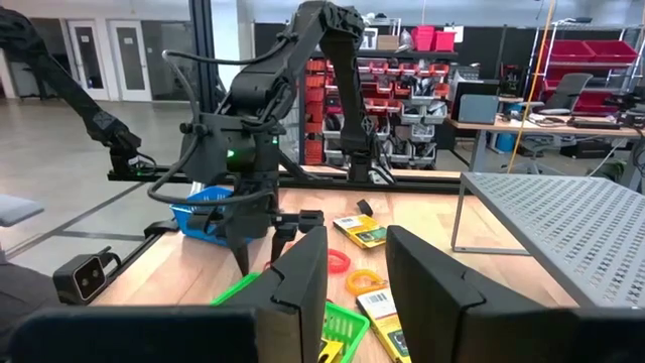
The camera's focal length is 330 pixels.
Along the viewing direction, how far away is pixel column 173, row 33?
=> ~185.3 in
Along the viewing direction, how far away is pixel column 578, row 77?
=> ~130.3 in
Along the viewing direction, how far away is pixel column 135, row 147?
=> ~32.2 in
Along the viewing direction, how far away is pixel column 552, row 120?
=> ~98.9 in
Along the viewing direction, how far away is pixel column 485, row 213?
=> ~27.5 in
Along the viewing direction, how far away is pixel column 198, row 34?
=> ~27.8 in
